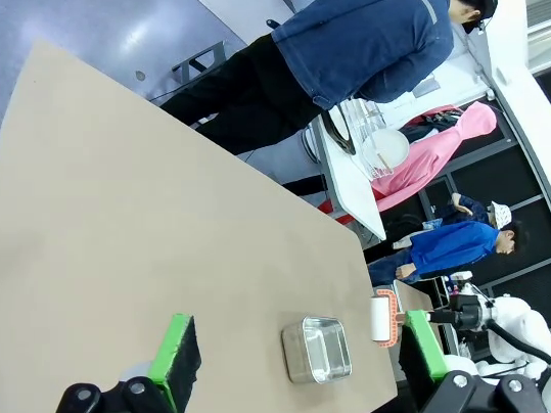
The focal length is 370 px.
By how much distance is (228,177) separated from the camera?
2.350 feet

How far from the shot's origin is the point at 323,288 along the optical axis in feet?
2.93

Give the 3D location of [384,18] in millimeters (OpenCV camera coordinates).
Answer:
(316, -559, 970)

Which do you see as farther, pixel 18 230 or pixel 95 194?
pixel 95 194

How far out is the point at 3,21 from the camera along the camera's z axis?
108.4 cm

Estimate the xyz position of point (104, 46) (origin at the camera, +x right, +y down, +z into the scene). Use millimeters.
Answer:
(-844, -787, 1579)

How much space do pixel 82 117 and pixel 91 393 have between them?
1.474 feet

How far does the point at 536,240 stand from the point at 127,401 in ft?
14.87

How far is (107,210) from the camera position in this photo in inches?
17.17

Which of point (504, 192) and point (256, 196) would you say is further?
point (504, 192)

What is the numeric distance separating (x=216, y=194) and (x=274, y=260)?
189 mm

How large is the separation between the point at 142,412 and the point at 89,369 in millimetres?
313

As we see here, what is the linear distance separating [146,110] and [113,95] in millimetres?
67

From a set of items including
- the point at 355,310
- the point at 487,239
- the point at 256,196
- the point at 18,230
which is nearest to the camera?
the point at 18,230

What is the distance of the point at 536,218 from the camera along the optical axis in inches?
138.88

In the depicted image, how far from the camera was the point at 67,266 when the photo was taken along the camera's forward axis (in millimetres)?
357

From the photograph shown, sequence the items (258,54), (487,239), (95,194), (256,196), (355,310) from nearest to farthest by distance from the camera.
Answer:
(95,194) < (256,196) < (355,310) < (258,54) < (487,239)

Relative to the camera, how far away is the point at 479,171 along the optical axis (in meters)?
4.17

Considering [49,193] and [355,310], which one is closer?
[49,193]

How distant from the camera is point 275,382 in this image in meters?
0.58

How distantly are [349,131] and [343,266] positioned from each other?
868 mm

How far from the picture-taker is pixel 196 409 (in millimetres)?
421

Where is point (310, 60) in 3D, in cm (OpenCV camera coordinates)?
(10.4, -45.5, 109.5)
